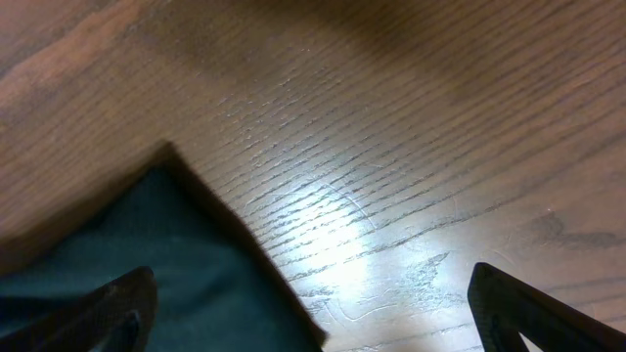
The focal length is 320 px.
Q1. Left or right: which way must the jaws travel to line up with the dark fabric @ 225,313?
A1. left

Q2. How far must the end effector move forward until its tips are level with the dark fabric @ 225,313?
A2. 3.1 in

